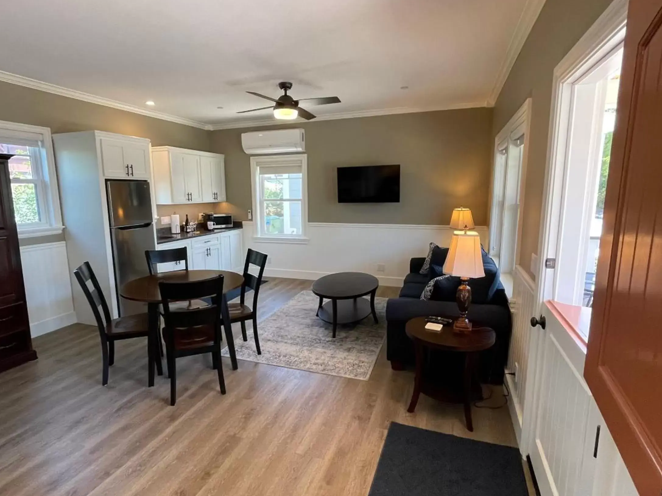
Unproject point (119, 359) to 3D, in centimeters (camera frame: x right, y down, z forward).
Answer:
(-200, 105, 327)

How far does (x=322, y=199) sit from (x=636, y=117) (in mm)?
5150

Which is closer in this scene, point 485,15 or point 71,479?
point 71,479

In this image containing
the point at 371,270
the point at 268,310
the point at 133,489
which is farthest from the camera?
the point at 371,270

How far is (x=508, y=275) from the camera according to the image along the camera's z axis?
3.92 m

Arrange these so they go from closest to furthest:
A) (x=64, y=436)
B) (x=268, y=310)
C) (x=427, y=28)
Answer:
(x=64, y=436), (x=427, y=28), (x=268, y=310)

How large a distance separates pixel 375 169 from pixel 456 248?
332 centimetres

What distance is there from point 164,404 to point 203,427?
45 cm

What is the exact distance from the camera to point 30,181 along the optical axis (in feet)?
12.2

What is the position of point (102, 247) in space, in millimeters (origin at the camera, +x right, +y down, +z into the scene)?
(-2581, -6, 3896)

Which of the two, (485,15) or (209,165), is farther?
(209,165)

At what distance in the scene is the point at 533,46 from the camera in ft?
8.11

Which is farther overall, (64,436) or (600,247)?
(64,436)

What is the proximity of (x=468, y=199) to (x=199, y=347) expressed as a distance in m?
4.21

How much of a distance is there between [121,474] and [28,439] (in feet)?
2.60

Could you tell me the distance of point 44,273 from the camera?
12.4ft

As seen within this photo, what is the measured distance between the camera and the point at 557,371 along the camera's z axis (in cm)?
169

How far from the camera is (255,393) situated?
277cm

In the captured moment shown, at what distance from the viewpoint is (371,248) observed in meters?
5.81

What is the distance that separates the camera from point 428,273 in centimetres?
431

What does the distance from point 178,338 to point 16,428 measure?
113 centimetres

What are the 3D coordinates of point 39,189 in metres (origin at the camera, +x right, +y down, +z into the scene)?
(-3.23, -0.64, 3.78)

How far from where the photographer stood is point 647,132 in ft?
2.69
